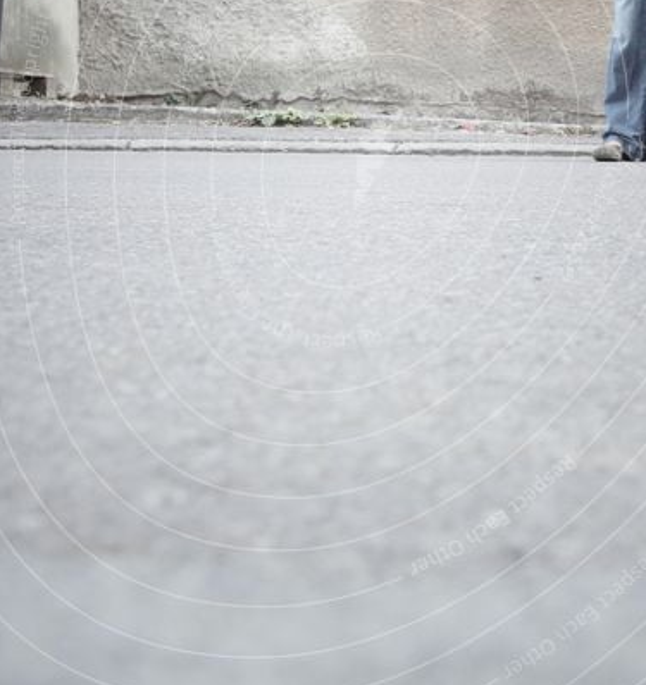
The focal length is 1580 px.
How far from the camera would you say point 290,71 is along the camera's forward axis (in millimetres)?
7671

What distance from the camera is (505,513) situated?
694 millimetres

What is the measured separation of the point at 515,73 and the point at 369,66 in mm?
709

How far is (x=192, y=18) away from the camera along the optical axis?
305 inches

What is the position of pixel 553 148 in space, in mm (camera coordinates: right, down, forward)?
(666, -558, 4518)

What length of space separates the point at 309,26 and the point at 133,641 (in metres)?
7.31

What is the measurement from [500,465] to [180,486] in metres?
0.16

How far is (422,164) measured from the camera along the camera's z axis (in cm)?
382

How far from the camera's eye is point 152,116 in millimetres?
6745

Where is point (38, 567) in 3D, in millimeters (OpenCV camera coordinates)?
(-107, 84, 608)

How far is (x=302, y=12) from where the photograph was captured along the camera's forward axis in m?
7.66

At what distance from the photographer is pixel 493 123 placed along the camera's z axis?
21.8 feet

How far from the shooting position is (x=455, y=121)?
21.9ft

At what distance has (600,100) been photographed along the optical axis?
7383 mm

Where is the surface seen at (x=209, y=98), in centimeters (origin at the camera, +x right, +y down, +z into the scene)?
(-56, -119, 770)

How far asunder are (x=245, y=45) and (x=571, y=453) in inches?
278

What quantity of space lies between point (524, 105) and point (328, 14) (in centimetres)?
106

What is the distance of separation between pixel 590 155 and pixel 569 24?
3519mm
